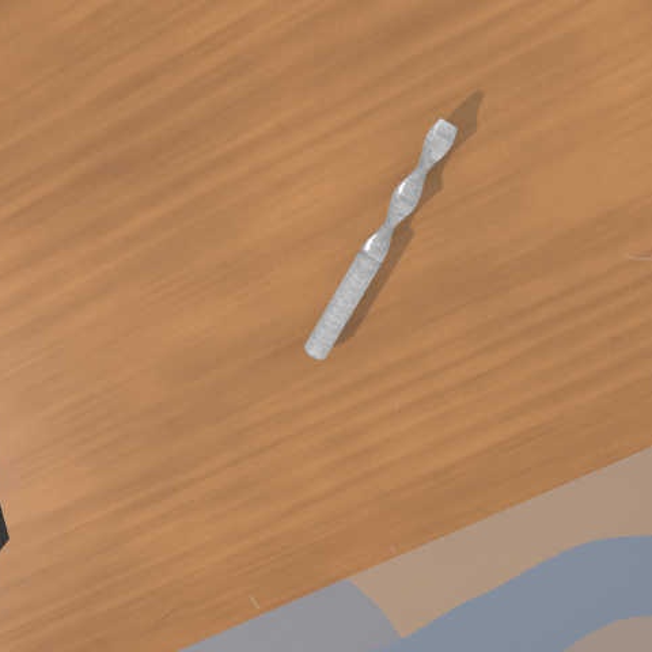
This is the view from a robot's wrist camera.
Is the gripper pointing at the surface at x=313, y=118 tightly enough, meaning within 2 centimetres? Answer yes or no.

No

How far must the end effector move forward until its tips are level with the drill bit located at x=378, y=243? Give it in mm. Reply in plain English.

The drill bit located at x=378, y=243 lies ahead of the gripper tips, along the gripper axis, by 113 millimetres.

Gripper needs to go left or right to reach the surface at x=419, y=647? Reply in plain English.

Relative to the end effector, the surface at x=419, y=647 falls on the right.

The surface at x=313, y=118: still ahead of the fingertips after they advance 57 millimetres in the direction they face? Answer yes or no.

Yes

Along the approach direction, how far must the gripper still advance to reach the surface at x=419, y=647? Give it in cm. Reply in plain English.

Moving straight along its axis, the tool tip reaches the level of the surface at x=419, y=647 after 11.4 centimetres.

